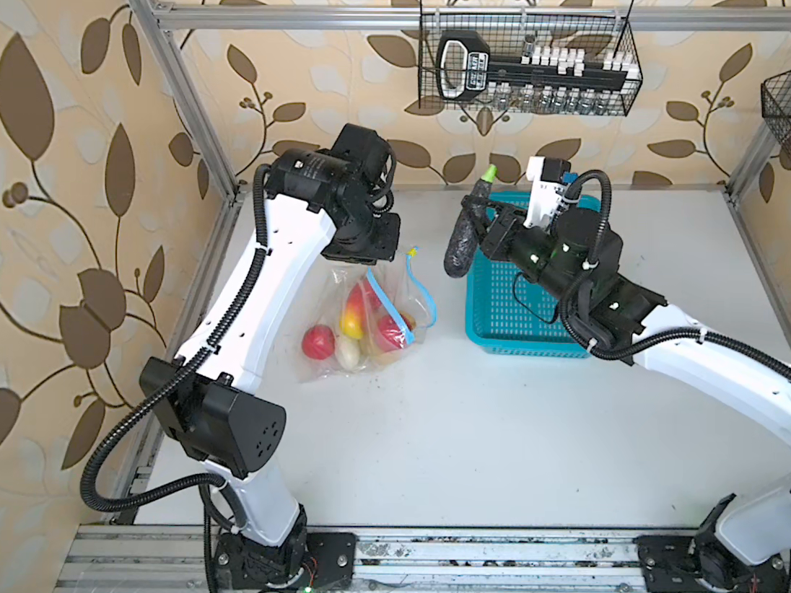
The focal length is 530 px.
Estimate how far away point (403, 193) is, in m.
1.214
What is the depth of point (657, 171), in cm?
123.2
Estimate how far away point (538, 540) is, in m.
0.779
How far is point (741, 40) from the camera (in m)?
0.980
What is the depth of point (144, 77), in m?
0.943
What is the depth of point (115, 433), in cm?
39.9
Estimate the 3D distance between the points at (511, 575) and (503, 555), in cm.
2.6
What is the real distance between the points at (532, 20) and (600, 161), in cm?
39.6
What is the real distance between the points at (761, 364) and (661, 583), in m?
0.436
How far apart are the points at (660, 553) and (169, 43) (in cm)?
116.5
